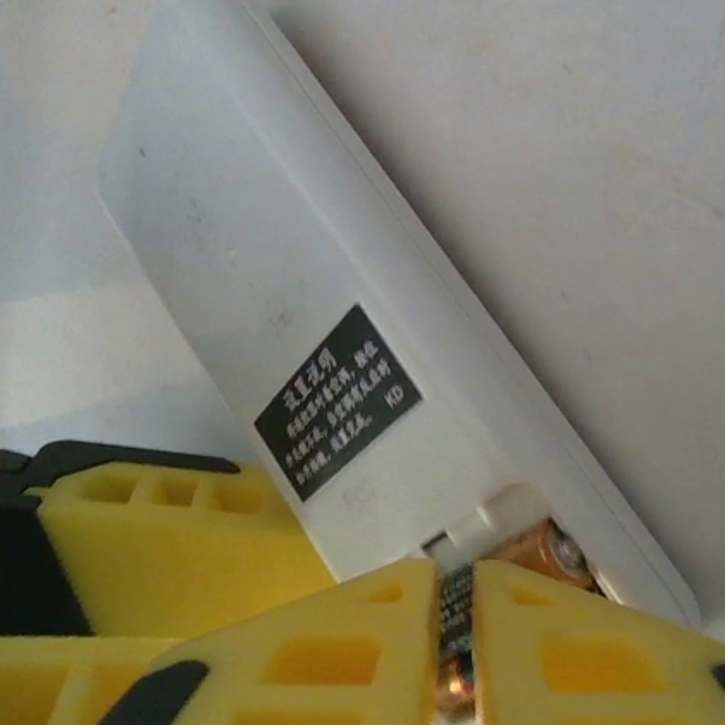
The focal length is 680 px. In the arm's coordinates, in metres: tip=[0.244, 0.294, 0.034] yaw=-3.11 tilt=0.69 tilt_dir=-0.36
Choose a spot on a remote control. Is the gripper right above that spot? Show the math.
Remote control: pixel (262, 210)
Spot straight below the gripper: (476, 577)
Gap right in the picture ≈ -0.041 m
Gap up in the picture ≈ 0.051 m
Picture right, in the arm's axes = (cos(yaw), sin(yaw)) = (cos(-3.11), sin(-3.11)) = (-1.000, -0.032)
Picture up, in the arm's axes = (-sin(yaw), cos(yaw)) = (0.032, -1.000)
Move = gap right × picture right + gap up × picture up = -0.041 × (-1.000, -0.032) + 0.051 × (0.032, -1.000) = (0.043, -0.050) m
Goal = tip + move = (0.244, 0.294) + (0.043, -0.050) = (0.287, 0.244) m
Length of the move = √(0.043² + (-0.050)²) = 0.066 m
Lined up (within 0.02 m)? 0.066 ≥ 0.02, so no
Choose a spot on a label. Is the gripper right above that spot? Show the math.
Label: pixel (340, 400)
Spot straight below the gripper: (476, 577)
Gap right in the picture ≈ -0.025 m
Gap up in the picture ≈ 0.022 m
Picture right, in the arm's axes = (cos(yaw), sin(yaw)) = (cos(-3.11), sin(-3.11)) = (-1.000, -0.032)
Picture up, in the arm's axes = (-sin(yaw), cos(yaw)) = (0.032, -1.000)
Move = gap right × picture right + gap up × picture up = -0.025 × (-1.000, -0.032) + 0.022 × (0.032, -1.000) = (0.026, -0.021) m
Goal = tip + move = (0.244, 0.294) + (0.026, -0.021) = (0.270, 0.273) m
Length of the move = √(0.026² + (-0.021)²) = 0.033 m
Lined up (within 0.02 m)? 0.033 ≥ 0.02, so no
